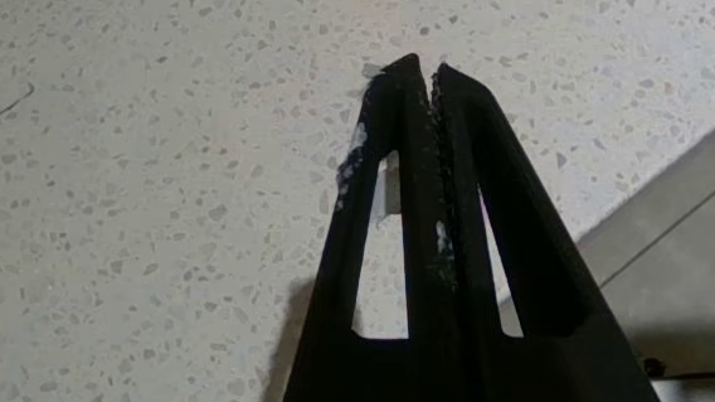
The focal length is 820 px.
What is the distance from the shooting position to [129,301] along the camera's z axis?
258mm

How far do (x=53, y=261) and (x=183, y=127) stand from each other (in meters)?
0.060

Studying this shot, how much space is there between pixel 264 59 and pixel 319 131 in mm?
34

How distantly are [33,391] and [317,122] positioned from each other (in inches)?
4.76

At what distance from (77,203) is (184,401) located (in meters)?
0.074

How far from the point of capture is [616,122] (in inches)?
10.88

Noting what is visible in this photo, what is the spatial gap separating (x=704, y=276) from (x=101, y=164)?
3.389ft

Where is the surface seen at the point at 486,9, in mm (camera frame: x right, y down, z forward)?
(47, -70, 292)

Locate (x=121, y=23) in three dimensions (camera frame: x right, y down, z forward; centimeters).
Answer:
(-8.6, -6.5, 29.2)

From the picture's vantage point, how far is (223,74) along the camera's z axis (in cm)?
28.3

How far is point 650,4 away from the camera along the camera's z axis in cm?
29.2

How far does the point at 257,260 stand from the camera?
261 mm

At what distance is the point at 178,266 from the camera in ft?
0.856

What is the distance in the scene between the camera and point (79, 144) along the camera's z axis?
276 millimetres

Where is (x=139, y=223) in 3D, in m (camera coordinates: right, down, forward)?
(-0.071, 0.007, 0.266)

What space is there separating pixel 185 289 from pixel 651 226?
1.009m

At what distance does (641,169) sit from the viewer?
270 mm

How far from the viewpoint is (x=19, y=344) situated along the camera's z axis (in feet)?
0.834
